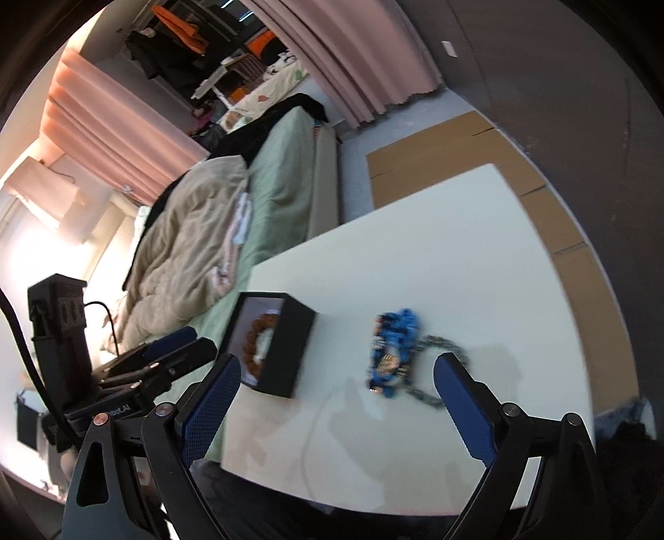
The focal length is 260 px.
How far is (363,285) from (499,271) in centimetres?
15.4

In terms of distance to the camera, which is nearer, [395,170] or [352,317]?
[352,317]

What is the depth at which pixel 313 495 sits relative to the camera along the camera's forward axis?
0.20 meters

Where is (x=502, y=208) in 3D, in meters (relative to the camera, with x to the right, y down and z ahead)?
(0.181, -0.084, 0.226)

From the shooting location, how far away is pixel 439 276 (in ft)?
0.80

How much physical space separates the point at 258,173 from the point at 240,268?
442 mm

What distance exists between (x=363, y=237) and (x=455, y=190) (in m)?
0.14

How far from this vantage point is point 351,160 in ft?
4.40

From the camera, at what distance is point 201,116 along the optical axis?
76.09 inches

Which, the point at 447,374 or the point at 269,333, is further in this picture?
the point at 269,333

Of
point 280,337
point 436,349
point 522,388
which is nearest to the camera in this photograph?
point 522,388

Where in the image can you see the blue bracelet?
(394, 349)

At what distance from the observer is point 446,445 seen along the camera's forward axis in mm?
165

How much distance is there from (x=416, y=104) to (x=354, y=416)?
5.637ft

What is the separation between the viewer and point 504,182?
0.771 ft

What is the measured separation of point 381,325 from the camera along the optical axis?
0.24 metres

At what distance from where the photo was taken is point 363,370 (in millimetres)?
248

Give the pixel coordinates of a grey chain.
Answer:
(437, 340)

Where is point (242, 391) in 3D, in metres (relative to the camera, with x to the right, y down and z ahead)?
(-0.135, 0.154, 0.333)
